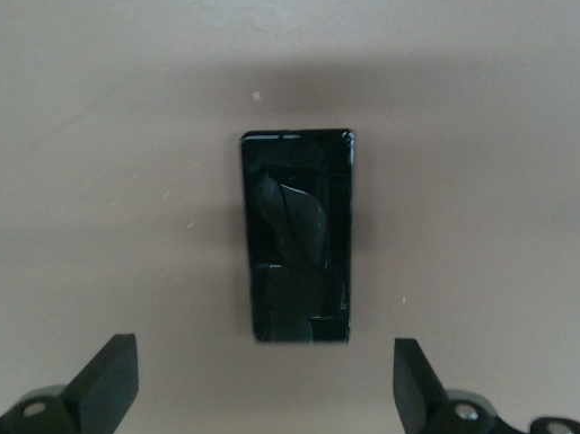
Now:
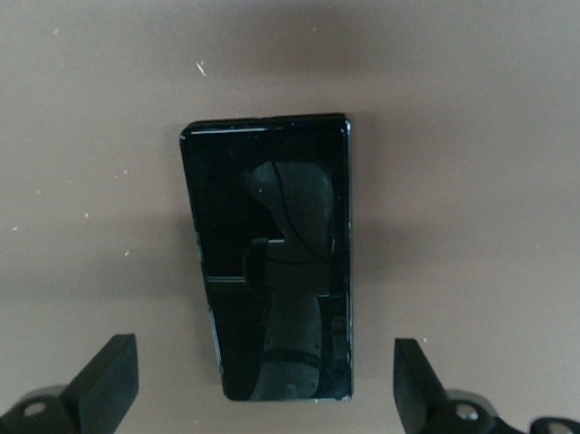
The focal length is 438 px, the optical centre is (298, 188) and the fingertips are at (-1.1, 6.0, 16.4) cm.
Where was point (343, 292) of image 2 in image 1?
[344, 258]
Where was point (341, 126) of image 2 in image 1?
[347, 137]
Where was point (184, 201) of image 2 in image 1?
[237, 185]
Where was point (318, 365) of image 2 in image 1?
[322, 314]
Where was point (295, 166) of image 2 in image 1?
[314, 164]
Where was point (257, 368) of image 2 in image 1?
[277, 316]
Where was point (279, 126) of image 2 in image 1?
[306, 136]
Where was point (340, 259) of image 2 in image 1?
[342, 233]
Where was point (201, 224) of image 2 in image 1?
[249, 201]
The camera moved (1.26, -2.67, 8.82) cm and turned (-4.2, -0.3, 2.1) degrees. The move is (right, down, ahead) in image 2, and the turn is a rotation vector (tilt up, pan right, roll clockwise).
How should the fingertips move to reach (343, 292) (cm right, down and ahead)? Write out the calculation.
Same point in image 1: (344, 258)
Lens distortion: small
Corrected for the turn = (344, 258) rotated by (4.2, 0.3, -2.1) degrees = (348, 224)
Shift in y = 224 − 292 = -68 px
Pixels from centre = 224 − 188 = 36 px
Depth = (focal length × move down − pixels from centre × move ahead) ÷ shift = (438 × (-2.67) − 36 × 8.82) ÷ (-68) = (-1169.46 − 317.52) ÷ (-68) = -1486.98 ÷ (-68) = 21.9 cm
Right of the camera = (x − centre x) × depth ÷ focal length = (343 − 298) × 21.9 ÷ 438 = 2.2 cm
Down from the camera = (y − centre y) × depth ÷ focal length = (292 − 188) × 21.9 ÷ 438 = 5.2 cm
Offset = (right, down, depth) − fingertips = (2.2, 5.2, 21.9) − (-1.1, 6.0, 16.4) = (3.3, -0.8, 5.5) cm
Between the fingers? no
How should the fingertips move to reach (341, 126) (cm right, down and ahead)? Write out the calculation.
Same point in image 1: (347, 137)
Lens distortion: small
Corrected for the turn = (347, 137) rotated by (4.2, 0.3, -2.1) degrees = (347, 102)
Shift in y = 102 − 126 = -24 px
Pixels from centre = 102 − 188 = -86 px
Depth = (focal length × move down − pixels from centre × move ahead) ÷ shift = (438 × (-2.67) − (-86) × 8.82) ÷ (-24) = (-1169.46 − (-758.52)) ÷ (-24) = -410.94 ÷ (-24) = 17.1 cm
Right of the camera = (x − centre x) × depth ÷ focal length = (341 − 298) × 17.1 ÷ 438 = 1.7 cm
Down from the camera = (y − centre y) × depth ÷ focal length = (126 − 188) × 17.1 ÷ 438 = -2.4 cm
Offset = (right, down, depth) − fingertips = (1.7, -2.4, 17.1) − (-1.1, 6.0, 16.4) = (2.8, -8.4, 0.7) cm
Between the fingers? no
